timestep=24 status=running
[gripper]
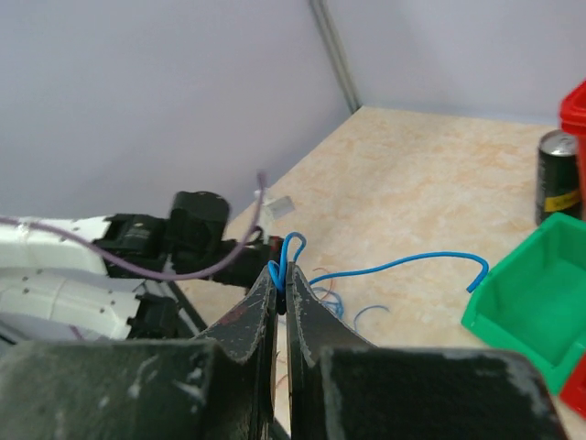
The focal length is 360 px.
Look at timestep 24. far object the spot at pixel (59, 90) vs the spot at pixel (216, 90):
The spot at pixel (216, 90)
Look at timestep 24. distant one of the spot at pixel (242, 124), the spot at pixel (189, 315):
The spot at pixel (242, 124)
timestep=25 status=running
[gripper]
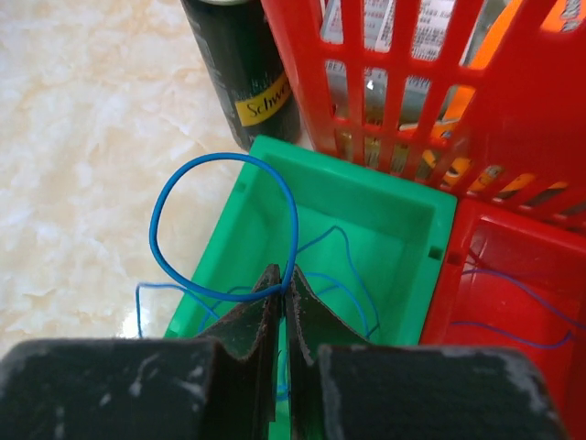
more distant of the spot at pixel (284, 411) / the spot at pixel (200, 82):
The spot at pixel (200, 82)
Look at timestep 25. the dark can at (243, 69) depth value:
19.9 centimeters
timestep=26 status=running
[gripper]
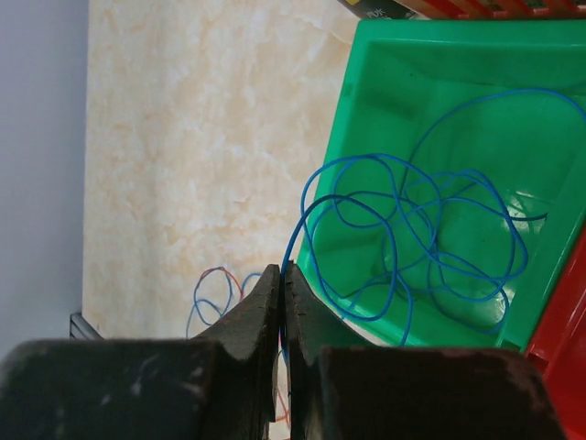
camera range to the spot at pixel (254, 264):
36.2 centimeters
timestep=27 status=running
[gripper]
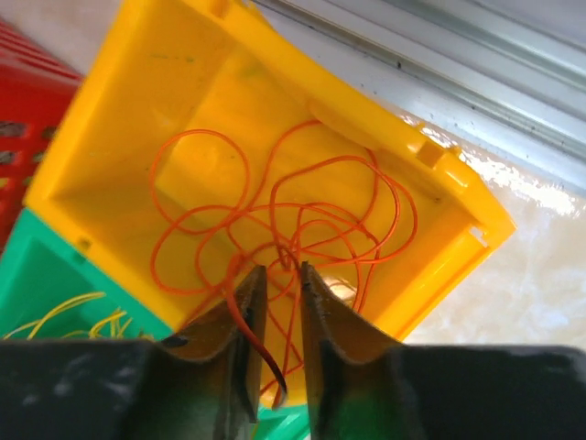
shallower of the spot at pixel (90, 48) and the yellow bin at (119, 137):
The yellow bin at (119, 137)
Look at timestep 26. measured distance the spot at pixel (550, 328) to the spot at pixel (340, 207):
11.9 centimeters
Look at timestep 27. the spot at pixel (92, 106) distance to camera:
14.4 centimeters
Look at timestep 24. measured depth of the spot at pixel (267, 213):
50.2 centimeters
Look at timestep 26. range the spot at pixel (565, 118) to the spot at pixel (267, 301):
19.0 centimeters
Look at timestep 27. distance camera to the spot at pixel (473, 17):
17.3 centimeters
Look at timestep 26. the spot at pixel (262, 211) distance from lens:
35.0 centimeters
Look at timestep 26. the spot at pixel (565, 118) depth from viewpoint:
18.7 centimeters
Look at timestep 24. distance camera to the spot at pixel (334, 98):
103.3 centimeters
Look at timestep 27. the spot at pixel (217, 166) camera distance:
21.5 centimeters
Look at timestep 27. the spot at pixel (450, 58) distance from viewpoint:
18.0 centimeters
